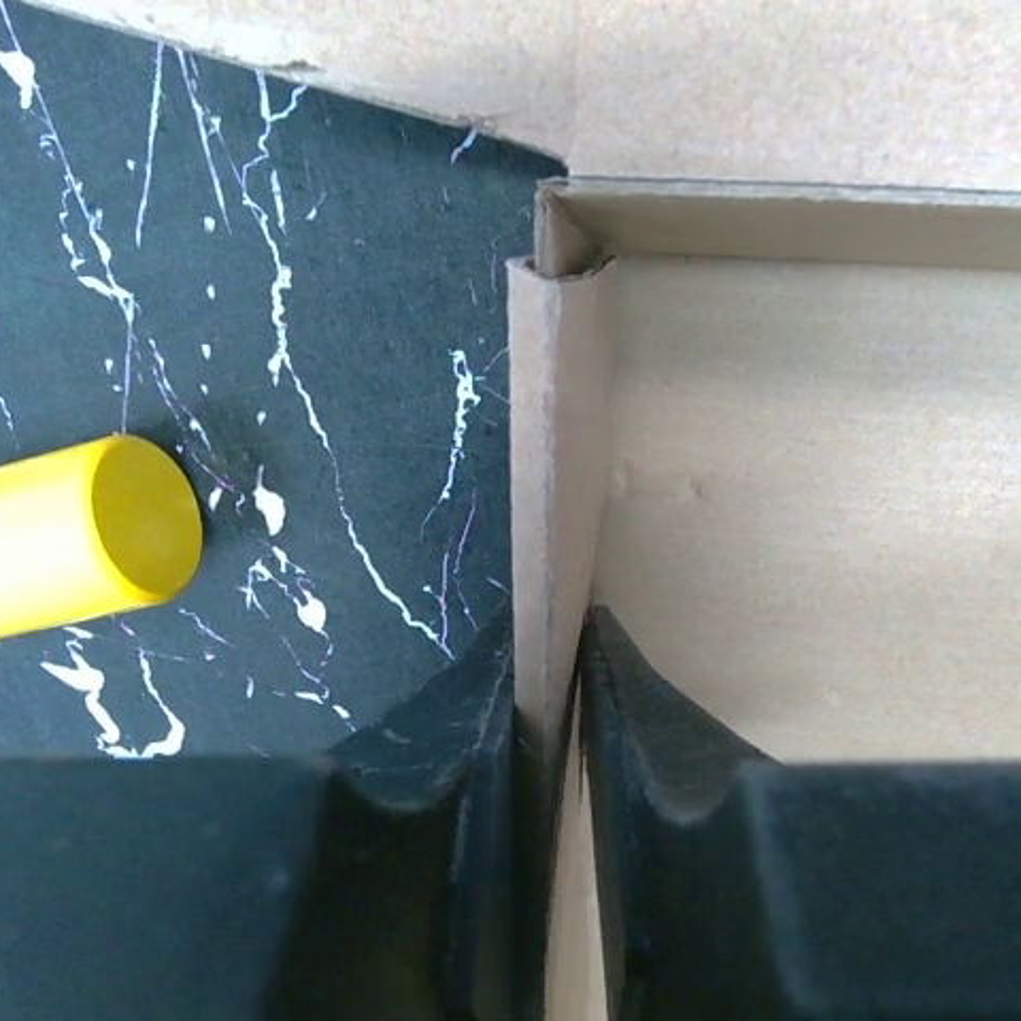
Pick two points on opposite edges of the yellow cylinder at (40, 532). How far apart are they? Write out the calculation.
Real size: about 2.8 cm
Opposite edges: (25, 461), (62, 627)
Apparent size = sqrt((62 - 25)^2 + (627 - 461)^2) = 170 px
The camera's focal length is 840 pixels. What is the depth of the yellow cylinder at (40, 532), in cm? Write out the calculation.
Depth = focal length * real size / apparent size = 840 * 2.8 / 170 = 13.8 cm
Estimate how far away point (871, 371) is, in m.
0.13
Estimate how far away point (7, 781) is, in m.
0.03
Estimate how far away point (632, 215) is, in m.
0.09
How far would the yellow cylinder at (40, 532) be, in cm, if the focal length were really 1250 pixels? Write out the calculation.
Depth = focal length * real size / apparent size = 1250 * 2.8 / 170 = 20.6 cm
